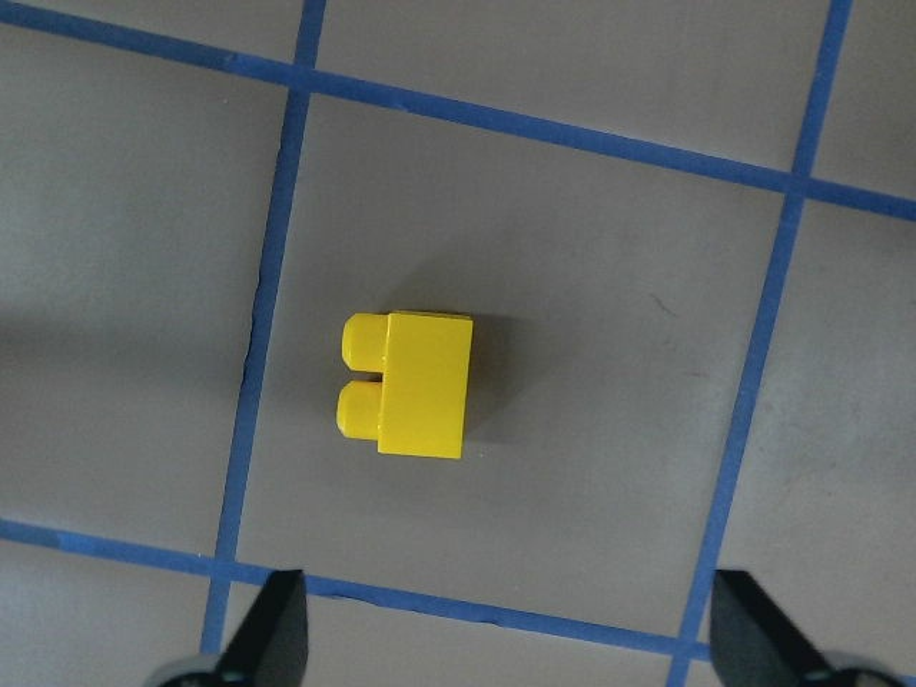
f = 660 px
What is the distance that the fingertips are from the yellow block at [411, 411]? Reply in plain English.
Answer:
Distance is 12.7cm.
